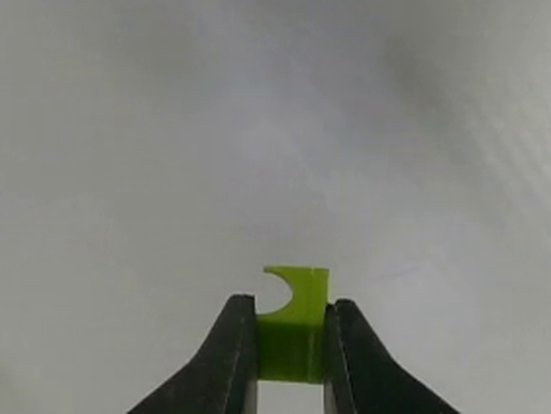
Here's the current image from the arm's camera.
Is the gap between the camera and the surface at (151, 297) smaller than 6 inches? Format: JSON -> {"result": false}
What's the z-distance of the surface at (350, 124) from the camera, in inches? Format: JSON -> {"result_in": 7.9}
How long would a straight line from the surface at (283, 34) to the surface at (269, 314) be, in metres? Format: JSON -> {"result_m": 0.083}
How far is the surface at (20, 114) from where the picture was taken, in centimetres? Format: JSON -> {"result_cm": 22.5}
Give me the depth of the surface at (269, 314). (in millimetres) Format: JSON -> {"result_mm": 139}
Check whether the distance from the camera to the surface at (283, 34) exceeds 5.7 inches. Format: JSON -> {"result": true}
